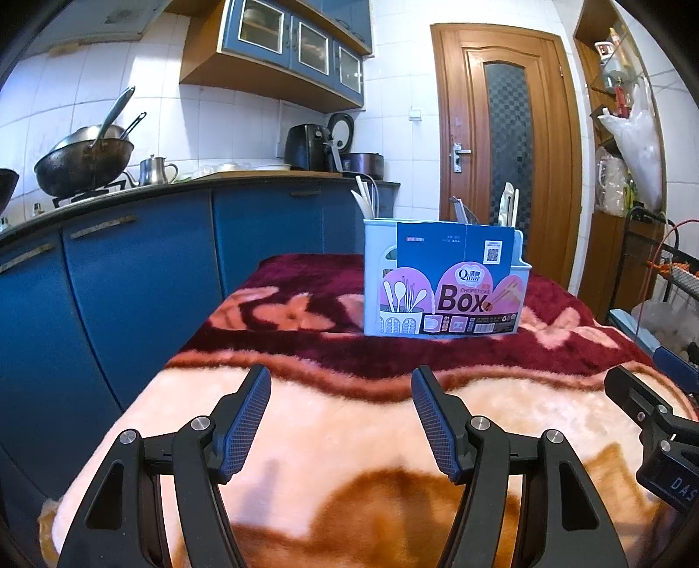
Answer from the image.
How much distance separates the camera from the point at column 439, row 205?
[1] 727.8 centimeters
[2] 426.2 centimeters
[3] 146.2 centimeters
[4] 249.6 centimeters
3

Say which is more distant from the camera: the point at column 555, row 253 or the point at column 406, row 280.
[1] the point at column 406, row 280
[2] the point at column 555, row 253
2

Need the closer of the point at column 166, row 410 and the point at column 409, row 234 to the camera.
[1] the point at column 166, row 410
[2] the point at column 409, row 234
1

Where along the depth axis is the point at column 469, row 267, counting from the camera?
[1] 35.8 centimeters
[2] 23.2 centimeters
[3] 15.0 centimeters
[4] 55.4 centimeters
2

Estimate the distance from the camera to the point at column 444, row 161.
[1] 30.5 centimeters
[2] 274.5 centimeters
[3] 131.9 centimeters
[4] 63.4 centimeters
3

